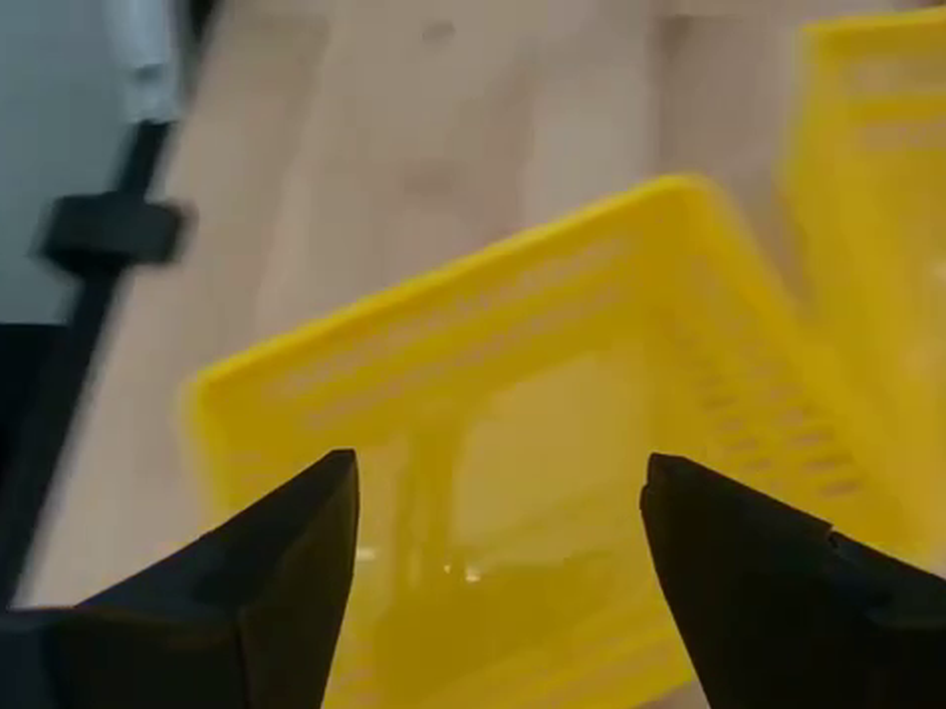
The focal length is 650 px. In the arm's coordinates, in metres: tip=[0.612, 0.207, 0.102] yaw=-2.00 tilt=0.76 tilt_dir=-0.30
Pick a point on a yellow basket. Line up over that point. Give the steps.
Yellow basket: at (534, 459)
Spot straight below the gripper: (524, 544)
Gap right in the image: about 0.004 m
Gap up in the image: about 0.026 m
Image right, in the arm's axes = (cos(yaw), sin(yaw)) = (cos(-2.00), sin(-2.00)) = (-0.416, -0.909)
Image up, in the arm's axes = (-sin(yaw), cos(yaw)) = (0.909, -0.416)
Move = gap right * image right + gap up * image up = 0.004 * (-0.416, -0.909) + 0.026 * (0.909, -0.416) = (0.022, -0.014) m
New position = tip + move = (0.612, 0.207) + (0.022, -0.014) = (0.634, 0.193) m
Distance to move = sqrt(0.022^2 + (-0.014)^2) = 0.026 m
Lined up already (within 0.02 m)? 0.026 >= 0.02, so no
